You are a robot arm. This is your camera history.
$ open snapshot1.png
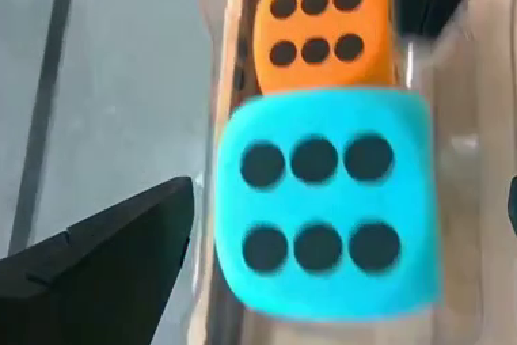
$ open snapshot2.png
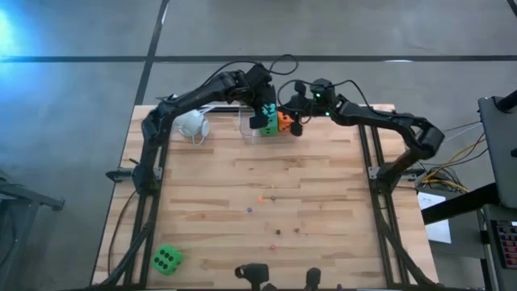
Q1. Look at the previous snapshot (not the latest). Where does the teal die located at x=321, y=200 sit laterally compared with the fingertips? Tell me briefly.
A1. 0.8 cm to the left to line up with the teal die located at x=321, y=200.

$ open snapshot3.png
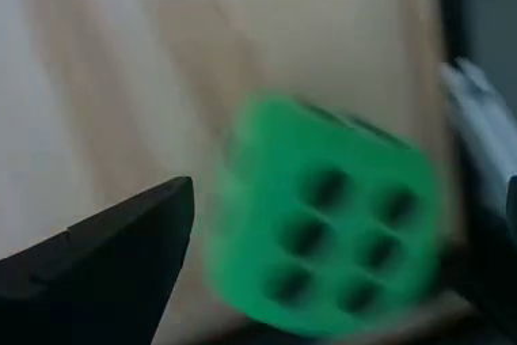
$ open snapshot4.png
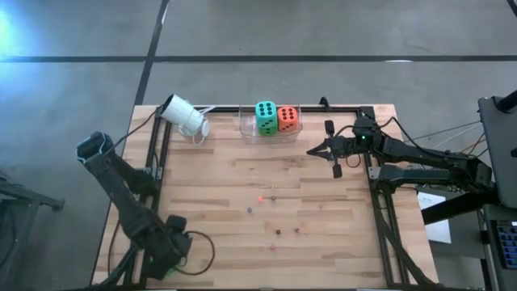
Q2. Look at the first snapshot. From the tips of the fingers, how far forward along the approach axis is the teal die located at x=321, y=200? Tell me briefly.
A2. I'd say 3.2 cm.

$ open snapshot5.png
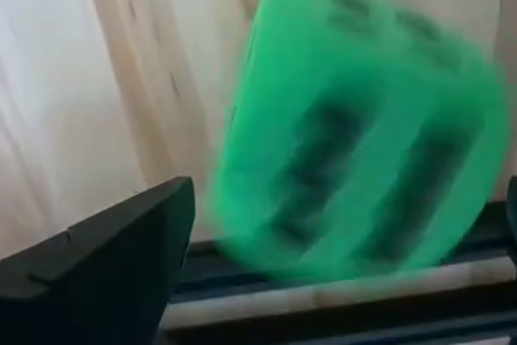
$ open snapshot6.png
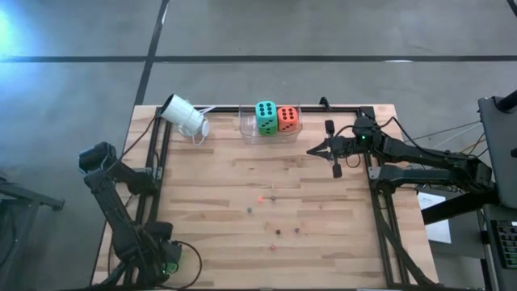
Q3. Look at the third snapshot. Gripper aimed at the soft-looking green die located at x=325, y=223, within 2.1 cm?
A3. No

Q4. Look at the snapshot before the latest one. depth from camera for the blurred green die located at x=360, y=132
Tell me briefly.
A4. The blurred green die located at x=360, y=132 sits about 11.9 cm away.

